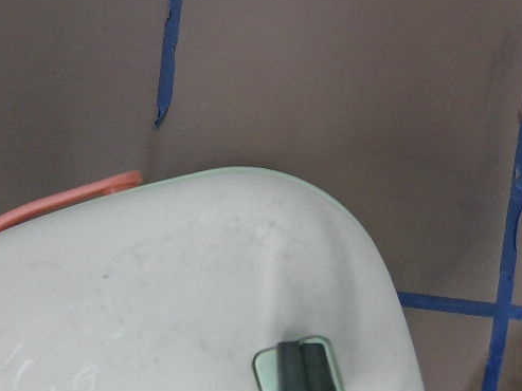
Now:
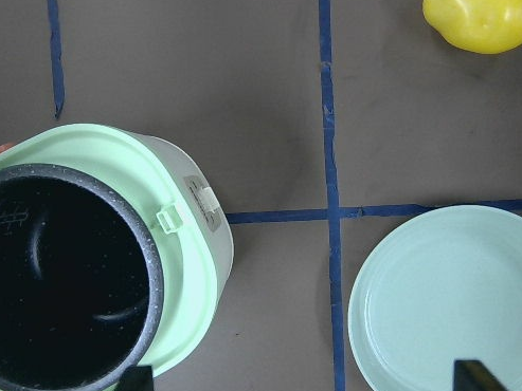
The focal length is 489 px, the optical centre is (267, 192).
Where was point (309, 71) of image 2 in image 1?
[505, 119]
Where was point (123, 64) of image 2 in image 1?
[257, 70]
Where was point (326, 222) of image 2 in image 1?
[490, 320]
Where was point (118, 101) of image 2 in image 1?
[241, 117]
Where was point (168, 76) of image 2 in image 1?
[314, 95]
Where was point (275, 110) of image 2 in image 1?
[450, 162]
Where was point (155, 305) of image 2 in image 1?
out of view
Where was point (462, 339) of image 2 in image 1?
out of view
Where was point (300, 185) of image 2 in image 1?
[464, 266]
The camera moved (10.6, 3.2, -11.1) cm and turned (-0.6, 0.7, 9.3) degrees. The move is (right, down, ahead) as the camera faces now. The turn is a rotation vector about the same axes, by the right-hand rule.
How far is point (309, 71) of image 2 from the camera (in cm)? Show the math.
In image 1: (505, 119)
Lens distortion: small
Without the rotation = (505, 119) rotated by (0.6, -0.7, -9.3) degrees = (483, 77)
Disparity in x = 483 - 309 = 174 px
Pixels from centre = 483 - 267 = 216 px
Depth = (focal length × move right - pixels from centre × move ahead) / disparity = (489 × 10.6 - 216 × (-11.1)) / 174 = (5183.4 - (-2397.6)) / 174 = 7581 / 174 = 43.6 cm
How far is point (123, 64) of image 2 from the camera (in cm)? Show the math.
In image 1: (257, 70)
Lens distortion: small
Without the rotation = (257, 70) rotated by (0.6, -0.7, -9.3) degrees = (231, 68)
Disparity in x = 231 - 123 = 108 px
Pixels from centre = 231 - 267 = -36 px
Depth = (focal length × move right - pixels from centre × move ahead) / disparity = (489 × 10.6 - (-36) × (-11.1)) / 108 = (5183.4 - 399.6) / 108 = 4783.8 / 108 = 44.3 cm
